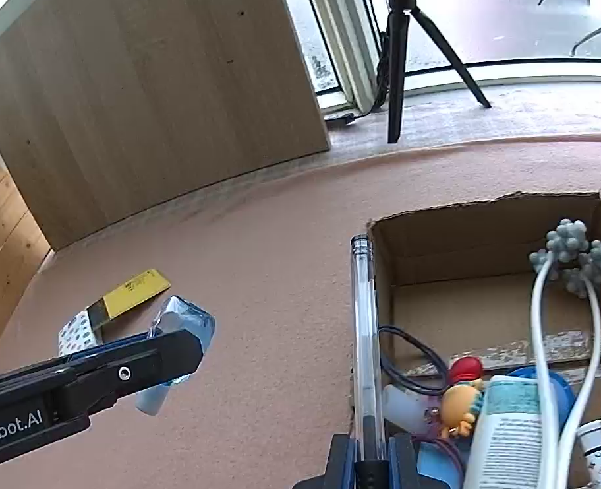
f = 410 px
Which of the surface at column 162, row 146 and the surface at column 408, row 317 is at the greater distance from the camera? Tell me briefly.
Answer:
The surface at column 162, row 146 lies farther out.
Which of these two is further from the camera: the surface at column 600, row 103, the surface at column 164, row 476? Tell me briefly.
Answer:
the surface at column 600, row 103
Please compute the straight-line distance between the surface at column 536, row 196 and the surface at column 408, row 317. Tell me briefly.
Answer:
About 4.7 inches apart.
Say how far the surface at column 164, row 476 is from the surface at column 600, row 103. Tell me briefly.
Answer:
About 25.2 inches apart.
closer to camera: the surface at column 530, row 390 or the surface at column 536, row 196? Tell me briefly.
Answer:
Pretty sure it's the surface at column 530, row 390.
